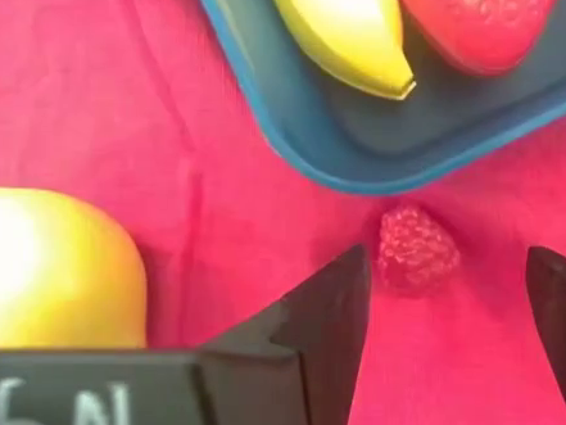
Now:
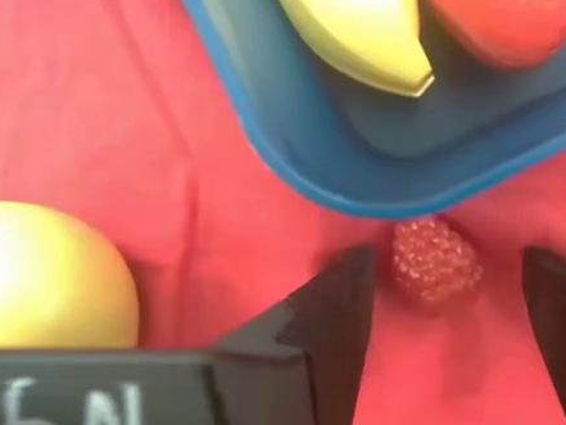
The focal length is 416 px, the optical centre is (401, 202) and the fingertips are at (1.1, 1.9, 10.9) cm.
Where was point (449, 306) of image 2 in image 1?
[430, 288]
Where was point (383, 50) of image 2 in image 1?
[370, 58]
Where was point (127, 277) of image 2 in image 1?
[137, 263]
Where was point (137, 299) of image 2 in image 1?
[146, 285]
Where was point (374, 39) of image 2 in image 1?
[362, 49]
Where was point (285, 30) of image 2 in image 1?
[286, 39]
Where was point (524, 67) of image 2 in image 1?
[493, 75]
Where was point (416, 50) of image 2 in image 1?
[399, 58]
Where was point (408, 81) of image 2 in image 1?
[393, 86]
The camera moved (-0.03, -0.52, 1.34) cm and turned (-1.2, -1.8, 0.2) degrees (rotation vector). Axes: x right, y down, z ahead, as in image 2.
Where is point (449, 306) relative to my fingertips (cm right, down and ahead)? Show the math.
Same point in image 1: (430, 288)
Lens distortion: small
With the camera's turn undone = (430, 288) rotated by (1.2, 1.8, -0.2) degrees = (443, 279)
Disparity in y = 279 - 306 = -27 px
Pixels from centre = 279 - 202 = 77 px
Depth = (focal length * move down - pixels from centre * move ahead) / disparity = (416 * (-0.52) - 77 * 1.34) / (-27) = (-216.32 - 103.18) / (-27) = -319.5 / (-27) = 11.8 cm
Right of the camera = (x - centre x) * depth / focal length = (449 - 401) * 11.8 / 416 = 1.4 cm
Down from the camera = (y - centre y) * depth / focal length = (306 - 202) * 11.8 / 416 = 3.0 cm
Offset = (right, down, depth) - fingertips = (1.4, 3.0, 11.8) - (1.1, 1.9, 10.9) = (0.3, 1.1, 0.9) cm
Would the fingertips close on that exact spot? maybe
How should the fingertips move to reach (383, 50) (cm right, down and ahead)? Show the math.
Same point in image 1: (370, 58)
Lens distortion: small
With the camera's turn undone = (370, 58) rotated by (1.2, 1.8, -0.2) degrees = (382, 49)
Disparity in x = 382 - 383 = -1 px, too small to triangulate
Depth ≈ 9.1 cm
Right of the camera = (x - centre x) * depth / focal length = (383 - 401) * 9.1 / 416 = -0.4 cm
Down from the camera = (y - centre y) * depth / focal length = (50 - 202) * 9.1 / 416 = -3.3 cm
Offset = (right, down, depth) - fingertips = (-0.4, -3.3, 9.1) - (1.1, 1.9, 10.9) = (-1.5, -5.2, -1.8) cm
Would the fingertips close on that exact spot? no
